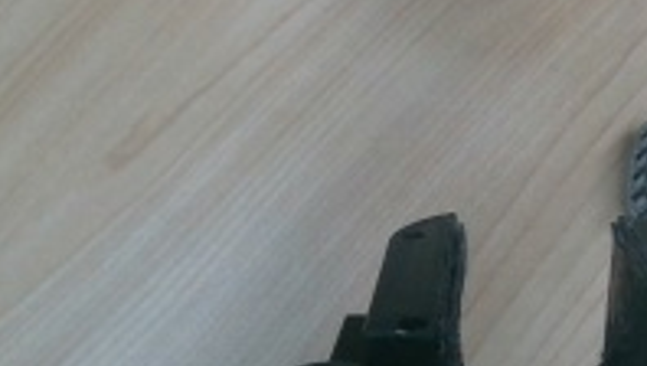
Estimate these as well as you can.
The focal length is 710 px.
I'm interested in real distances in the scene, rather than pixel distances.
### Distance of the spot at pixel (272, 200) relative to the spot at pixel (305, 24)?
5.7 centimeters

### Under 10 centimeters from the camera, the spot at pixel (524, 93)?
nope

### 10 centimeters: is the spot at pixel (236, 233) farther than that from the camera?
yep

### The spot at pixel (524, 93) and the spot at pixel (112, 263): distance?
13.0 centimeters

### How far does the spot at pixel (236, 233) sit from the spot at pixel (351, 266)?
3.5 centimeters

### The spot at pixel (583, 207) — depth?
19.4 centimeters

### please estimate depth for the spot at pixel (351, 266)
20.4 centimeters

